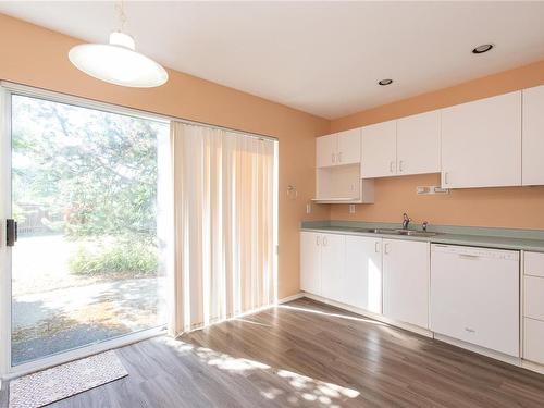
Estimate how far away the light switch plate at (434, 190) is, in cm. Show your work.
Edge pixels: (416, 191), (449, 189)
Physical span ~ 38.9 cm
Span in pixels = sqrt((449 - 416)**2 + (191 - 189)**2) = 33 px
Focal length ~ 270 px
Distance from the camera = focal length * physical span / span in pixels = 270 * 38.9 / 33 = 318.3 cm
